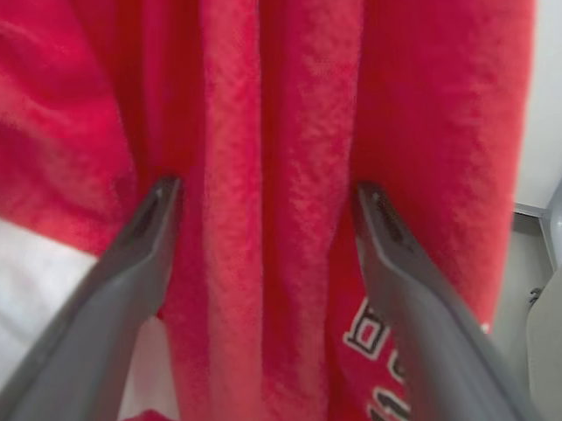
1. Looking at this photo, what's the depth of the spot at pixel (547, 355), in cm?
The spot at pixel (547, 355) has a depth from the camera of 44.5 cm.
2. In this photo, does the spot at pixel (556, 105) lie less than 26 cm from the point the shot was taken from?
Nope.
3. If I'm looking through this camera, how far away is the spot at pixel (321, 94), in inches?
Relative to the camera, the spot at pixel (321, 94) sits at a depth of 3.8 in.
